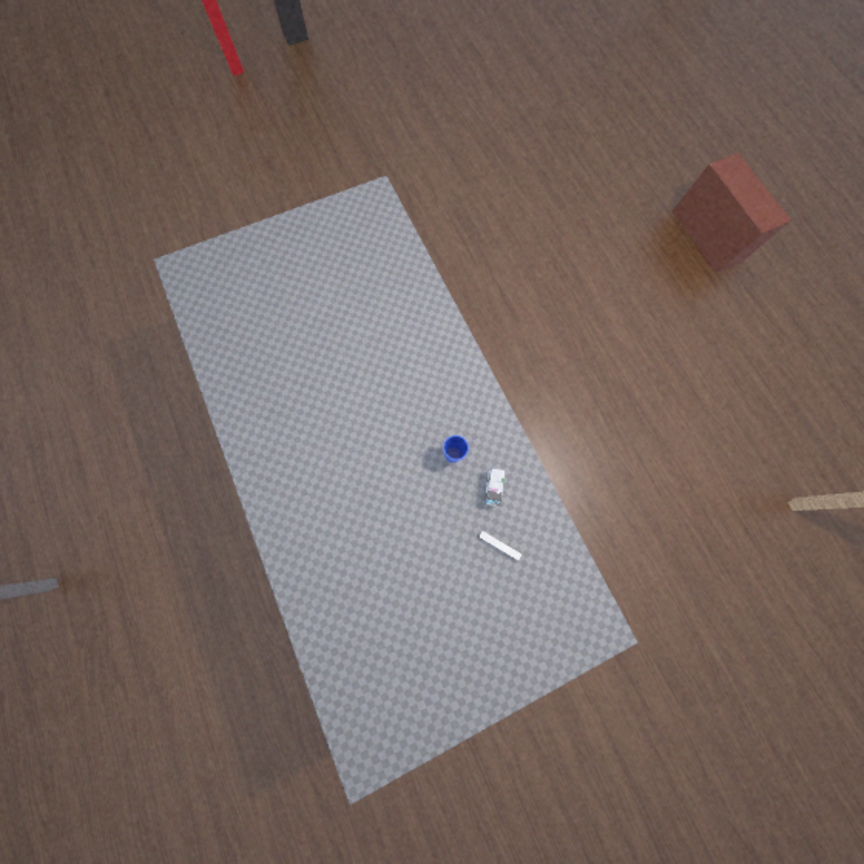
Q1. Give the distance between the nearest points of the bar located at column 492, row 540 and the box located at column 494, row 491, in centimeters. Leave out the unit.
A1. 5.7

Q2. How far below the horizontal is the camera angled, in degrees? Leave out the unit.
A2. 76

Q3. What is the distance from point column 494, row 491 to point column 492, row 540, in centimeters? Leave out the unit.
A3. 10.3

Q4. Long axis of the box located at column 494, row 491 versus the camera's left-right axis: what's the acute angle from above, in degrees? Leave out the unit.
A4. 80

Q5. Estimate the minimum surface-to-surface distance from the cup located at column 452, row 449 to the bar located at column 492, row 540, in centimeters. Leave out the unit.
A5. 15.4

